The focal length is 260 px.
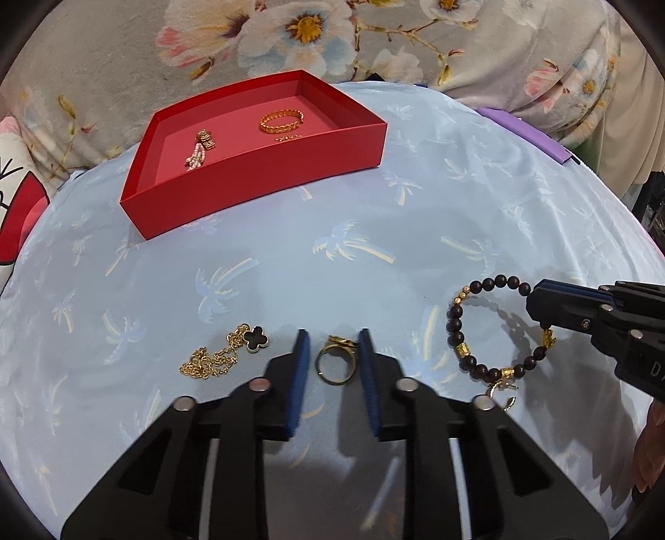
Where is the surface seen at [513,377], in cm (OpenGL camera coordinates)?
(10.3, -6.1, -10.8)

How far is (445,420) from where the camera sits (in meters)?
0.059

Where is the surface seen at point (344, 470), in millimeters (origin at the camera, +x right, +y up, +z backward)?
(5, -88, -87)

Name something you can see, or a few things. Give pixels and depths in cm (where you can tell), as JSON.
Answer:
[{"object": "gold bangle", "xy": [283, 120]}, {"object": "red tray", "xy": [256, 172], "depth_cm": 19.0}, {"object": "black clover pendant", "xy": [256, 338], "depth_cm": 12.8}, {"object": "gold ring", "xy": [341, 341]}]

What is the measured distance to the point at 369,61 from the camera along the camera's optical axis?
0.396 metres

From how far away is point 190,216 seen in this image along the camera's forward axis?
19.0 cm

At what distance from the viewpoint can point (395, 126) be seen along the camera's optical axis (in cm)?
30.8

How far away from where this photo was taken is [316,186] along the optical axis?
22.1 centimetres

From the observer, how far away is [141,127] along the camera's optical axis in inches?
13.21

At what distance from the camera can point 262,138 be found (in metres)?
0.272

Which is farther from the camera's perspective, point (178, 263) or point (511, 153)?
point (511, 153)

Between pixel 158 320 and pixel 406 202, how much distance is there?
20.9 cm

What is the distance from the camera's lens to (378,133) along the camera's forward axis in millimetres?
207

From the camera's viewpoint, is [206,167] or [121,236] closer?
[206,167]

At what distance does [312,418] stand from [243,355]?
0.049 meters

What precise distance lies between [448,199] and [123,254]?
303mm

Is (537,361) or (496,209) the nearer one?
(537,361)

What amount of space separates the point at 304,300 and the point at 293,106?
12.63 inches
